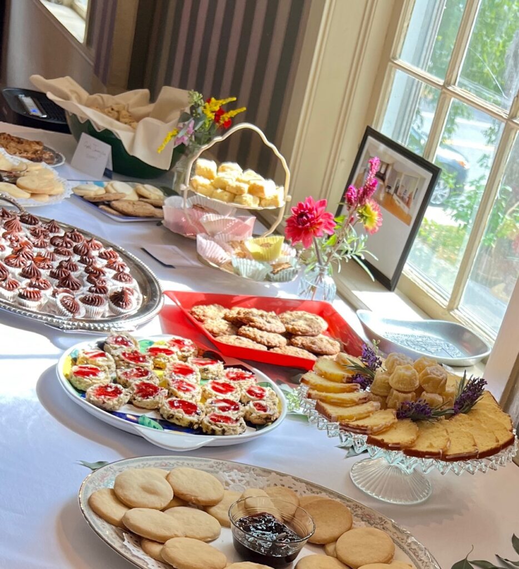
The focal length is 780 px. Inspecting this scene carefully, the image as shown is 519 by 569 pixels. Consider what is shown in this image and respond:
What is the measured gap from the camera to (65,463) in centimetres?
104

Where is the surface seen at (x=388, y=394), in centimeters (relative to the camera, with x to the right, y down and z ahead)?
(18, 16, 111)

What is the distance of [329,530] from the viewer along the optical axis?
0.96 m

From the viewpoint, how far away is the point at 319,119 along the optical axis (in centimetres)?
222

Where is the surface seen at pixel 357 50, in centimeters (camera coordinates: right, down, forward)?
(27, -64, 215)

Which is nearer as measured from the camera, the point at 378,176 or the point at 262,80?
the point at 378,176

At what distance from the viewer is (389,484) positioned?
1120 millimetres

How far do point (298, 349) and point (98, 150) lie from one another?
3.72 feet

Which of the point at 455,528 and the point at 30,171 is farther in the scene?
the point at 30,171

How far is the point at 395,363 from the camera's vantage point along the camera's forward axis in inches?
44.6

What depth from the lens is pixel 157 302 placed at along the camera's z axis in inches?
60.9

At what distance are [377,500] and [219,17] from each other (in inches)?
84.9

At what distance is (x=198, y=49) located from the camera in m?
3.00

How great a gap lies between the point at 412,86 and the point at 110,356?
46.1 inches

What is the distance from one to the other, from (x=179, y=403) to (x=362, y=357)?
0.29 m

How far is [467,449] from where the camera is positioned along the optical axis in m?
1.02

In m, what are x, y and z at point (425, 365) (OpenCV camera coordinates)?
(0.24, 0.12, 1.13)

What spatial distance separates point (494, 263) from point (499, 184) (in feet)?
0.55

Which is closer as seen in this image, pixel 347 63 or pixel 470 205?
pixel 470 205

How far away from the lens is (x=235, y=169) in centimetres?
199

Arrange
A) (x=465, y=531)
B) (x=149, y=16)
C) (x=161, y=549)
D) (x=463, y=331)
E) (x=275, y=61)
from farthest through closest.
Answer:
1. (x=149, y=16)
2. (x=275, y=61)
3. (x=463, y=331)
4. (x=465, y=531)
5. (x=161, y=549)

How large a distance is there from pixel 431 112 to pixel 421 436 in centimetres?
111

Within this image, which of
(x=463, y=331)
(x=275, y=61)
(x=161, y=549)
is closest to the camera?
(x=161, y=549)
